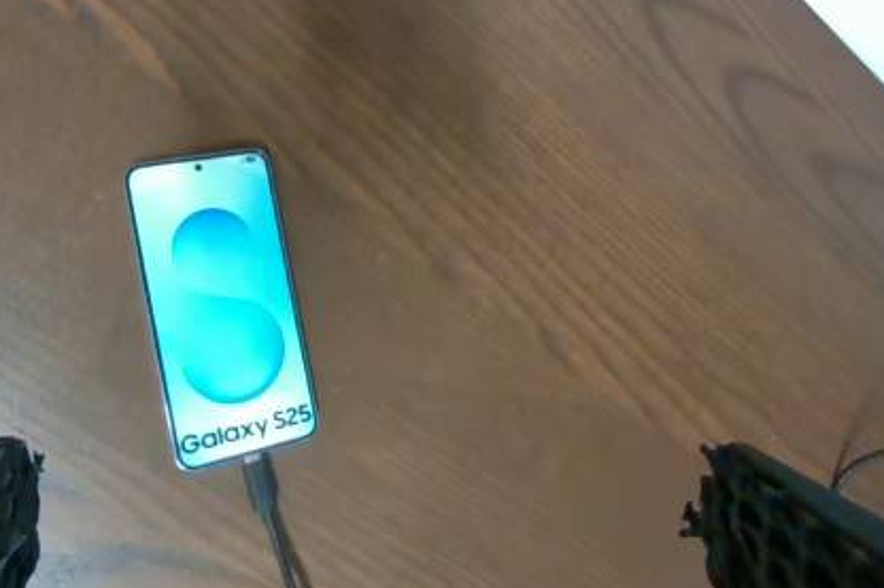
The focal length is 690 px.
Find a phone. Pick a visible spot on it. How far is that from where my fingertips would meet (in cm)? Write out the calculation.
Where the fingertips would meet: at (361, 482), depth ~ 9.5 cm
Phone: at (239, 387), depth ~ 33.1 cm
Forward = object depth - fingertip depth = 33.1 - 9.5 = 23.6 cm
Right of the fingertips ~ -6.1 cm
Down from the fingertips ~ 3.8 cm
Distance = sqrt(forward**2 + right**2 + down**2) = sqrt(23.6**2 + (-6.1)**2 + 3.8**2) = 24.7 cm
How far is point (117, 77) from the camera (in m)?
0.329
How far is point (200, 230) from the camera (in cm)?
33.0
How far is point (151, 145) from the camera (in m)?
0.333
